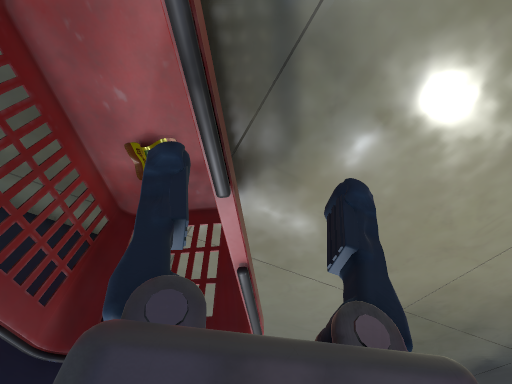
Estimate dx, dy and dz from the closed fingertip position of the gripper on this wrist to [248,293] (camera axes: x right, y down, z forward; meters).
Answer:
(-0.009, 0.097, 0.128)

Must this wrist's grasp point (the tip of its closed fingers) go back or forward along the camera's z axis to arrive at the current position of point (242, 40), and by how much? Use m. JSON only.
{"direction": "forward", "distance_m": 0.212}

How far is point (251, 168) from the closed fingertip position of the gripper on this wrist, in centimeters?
33.1

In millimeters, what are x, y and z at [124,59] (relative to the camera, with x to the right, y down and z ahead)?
(-164, -166, 346)

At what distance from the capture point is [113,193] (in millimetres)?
482

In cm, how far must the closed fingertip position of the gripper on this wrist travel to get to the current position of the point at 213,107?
5.6

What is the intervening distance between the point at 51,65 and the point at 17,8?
0.061 metres

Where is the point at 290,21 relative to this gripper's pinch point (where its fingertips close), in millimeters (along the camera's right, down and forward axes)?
(37, -194, 199)

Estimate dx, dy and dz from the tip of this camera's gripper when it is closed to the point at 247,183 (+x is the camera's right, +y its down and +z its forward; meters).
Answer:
(-0.017, -0.010, 0.349)

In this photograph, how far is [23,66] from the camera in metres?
0.332

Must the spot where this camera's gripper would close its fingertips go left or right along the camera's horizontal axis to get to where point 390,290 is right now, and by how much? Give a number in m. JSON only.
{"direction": "right", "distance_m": 0.038}

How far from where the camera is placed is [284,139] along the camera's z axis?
1.373 feet

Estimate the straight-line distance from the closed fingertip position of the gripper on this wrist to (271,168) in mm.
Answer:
331

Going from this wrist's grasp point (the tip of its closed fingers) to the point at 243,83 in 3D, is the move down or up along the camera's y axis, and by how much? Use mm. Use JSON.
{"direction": "up", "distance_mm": 139}

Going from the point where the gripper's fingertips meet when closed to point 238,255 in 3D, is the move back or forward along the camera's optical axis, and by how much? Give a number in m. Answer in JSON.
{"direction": "forward", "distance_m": 0.108}

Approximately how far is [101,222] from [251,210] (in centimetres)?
29.2

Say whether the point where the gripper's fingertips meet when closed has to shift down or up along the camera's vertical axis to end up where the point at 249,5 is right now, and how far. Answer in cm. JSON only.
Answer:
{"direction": "up", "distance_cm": 20.6}

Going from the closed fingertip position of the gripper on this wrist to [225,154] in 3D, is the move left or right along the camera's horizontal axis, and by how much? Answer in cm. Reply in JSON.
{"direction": "left", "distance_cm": 2.1}

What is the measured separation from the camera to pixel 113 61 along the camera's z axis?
1.140 ft

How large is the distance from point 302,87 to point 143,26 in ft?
0.676
